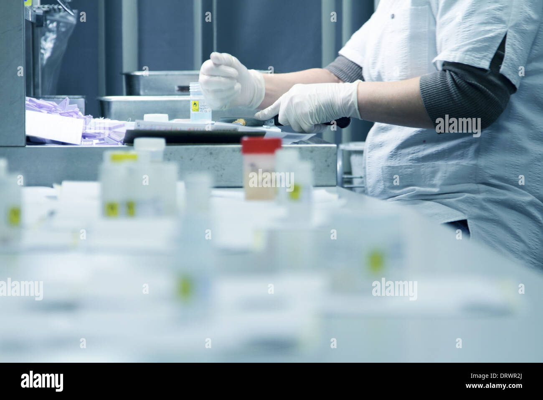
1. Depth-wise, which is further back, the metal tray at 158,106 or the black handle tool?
the metal tray
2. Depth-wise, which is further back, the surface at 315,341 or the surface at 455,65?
the surface at 455,65
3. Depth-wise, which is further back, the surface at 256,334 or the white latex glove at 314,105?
the white latex glove at 314,105
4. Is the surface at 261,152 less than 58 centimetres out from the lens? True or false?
false
